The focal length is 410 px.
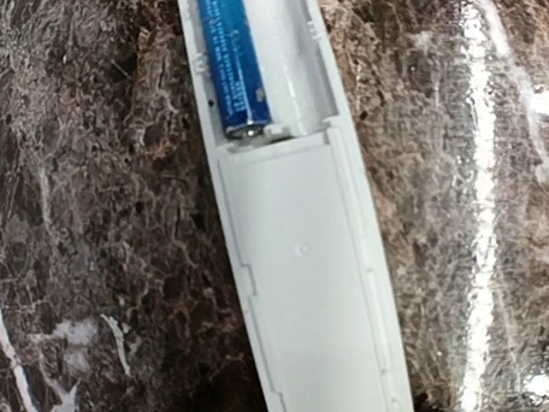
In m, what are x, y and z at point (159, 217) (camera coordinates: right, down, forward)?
(-0.030, 0.003, 0.104)

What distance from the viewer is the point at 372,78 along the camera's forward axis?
0.318ft

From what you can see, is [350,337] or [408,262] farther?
[408,262]

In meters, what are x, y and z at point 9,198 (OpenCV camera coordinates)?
(-0.084, -0.003, 0.113)

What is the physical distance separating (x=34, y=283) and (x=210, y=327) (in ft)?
0.192

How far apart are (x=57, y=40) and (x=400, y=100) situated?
0.343 feet

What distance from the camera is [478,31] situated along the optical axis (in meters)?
0.093

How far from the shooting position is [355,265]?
0.246 ft

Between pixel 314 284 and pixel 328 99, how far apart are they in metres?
0.036

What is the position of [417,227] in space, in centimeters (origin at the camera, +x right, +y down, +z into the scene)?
(3.4, 0.5, 9.4)

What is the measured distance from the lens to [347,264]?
0.075 meters

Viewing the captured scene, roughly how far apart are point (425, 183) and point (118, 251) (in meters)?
0.081

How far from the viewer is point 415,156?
3.73 inches

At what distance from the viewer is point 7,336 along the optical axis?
11.2 centimetres

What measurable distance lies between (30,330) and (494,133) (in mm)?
145

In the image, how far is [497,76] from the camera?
92 millimetres

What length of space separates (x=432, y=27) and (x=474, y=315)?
0.242 ft

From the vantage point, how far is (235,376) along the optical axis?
0.100m

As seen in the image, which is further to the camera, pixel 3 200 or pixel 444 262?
pixel 3 200

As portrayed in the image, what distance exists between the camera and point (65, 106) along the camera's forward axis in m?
0.110
